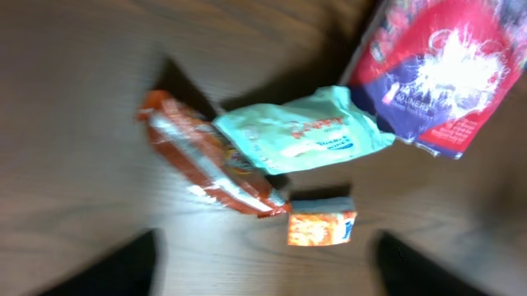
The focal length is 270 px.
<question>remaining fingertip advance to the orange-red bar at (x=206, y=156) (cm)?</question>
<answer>about 12.9 centimetres</answer>
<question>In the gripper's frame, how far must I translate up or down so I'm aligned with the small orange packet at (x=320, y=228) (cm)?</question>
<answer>down by 13.5 centimetres</answer>
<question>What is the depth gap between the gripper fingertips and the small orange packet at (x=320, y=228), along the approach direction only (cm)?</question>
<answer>about 15.2 centimetres</answer>
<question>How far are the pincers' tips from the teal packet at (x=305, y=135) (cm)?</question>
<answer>about 12.2 centimetres</answer>
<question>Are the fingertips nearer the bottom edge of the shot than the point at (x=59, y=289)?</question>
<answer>no</answer>
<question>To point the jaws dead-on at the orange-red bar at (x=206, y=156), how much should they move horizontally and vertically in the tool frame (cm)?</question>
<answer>left by 4.9 centimetres, down by 3.3 centimetres</answer>
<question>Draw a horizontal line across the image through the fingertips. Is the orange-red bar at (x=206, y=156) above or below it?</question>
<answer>above</answer>
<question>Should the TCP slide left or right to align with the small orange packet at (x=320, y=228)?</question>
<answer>right</answer>
